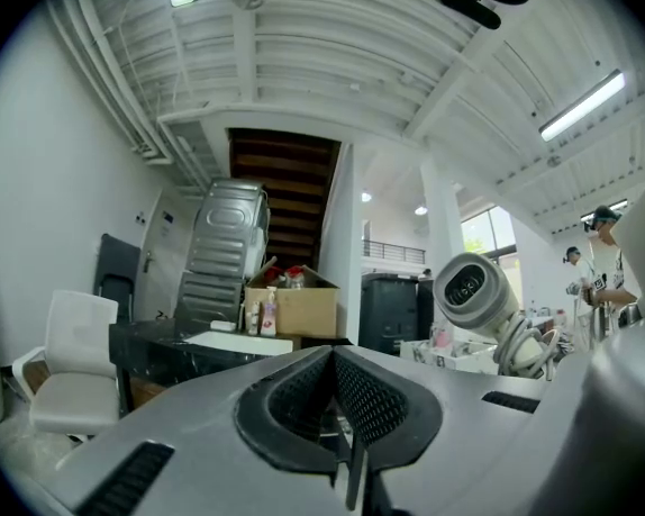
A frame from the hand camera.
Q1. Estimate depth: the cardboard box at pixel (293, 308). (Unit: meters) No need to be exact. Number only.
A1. 0.94

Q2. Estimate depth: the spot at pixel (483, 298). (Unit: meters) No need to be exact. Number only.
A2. 0.10

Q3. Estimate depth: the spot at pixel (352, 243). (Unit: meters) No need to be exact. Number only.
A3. 1.35

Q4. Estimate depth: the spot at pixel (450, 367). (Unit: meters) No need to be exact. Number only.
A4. 0.60

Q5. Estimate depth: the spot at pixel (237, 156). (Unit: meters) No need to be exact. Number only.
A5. 1.82

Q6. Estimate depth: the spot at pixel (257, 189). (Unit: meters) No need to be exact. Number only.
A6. 1.35

